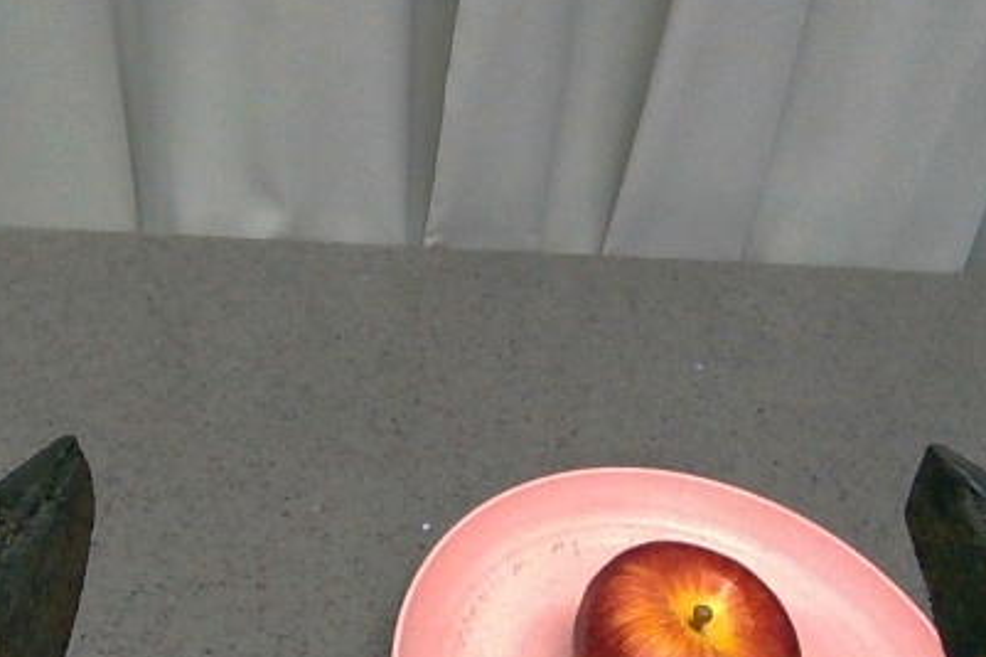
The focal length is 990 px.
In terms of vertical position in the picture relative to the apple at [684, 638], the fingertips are further up.
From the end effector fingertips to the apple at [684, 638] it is 272 millimetres.
